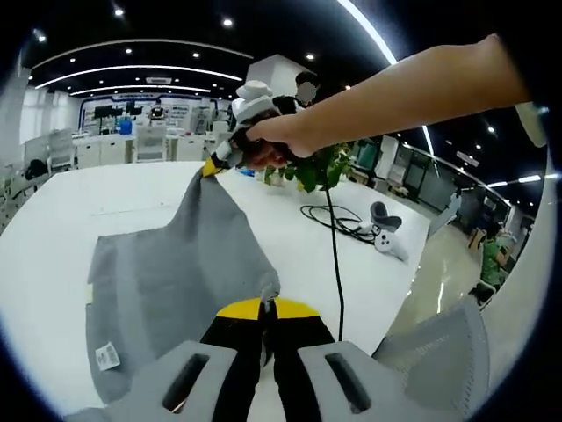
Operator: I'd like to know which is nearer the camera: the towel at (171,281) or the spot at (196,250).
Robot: The towel at (171,281) is nearer.
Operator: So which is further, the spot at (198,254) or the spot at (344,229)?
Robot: The spot at (344,229) is deeper.
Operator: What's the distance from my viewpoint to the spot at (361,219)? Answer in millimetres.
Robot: Estimated at 756mm.
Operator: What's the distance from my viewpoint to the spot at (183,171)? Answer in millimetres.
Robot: I'd estimate 829mm.
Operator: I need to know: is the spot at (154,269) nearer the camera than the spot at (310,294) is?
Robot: yep
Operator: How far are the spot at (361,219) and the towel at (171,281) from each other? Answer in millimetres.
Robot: Best guess: 745mm.
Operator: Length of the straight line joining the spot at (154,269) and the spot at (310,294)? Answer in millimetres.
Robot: Roughly 287mm in a straight line.
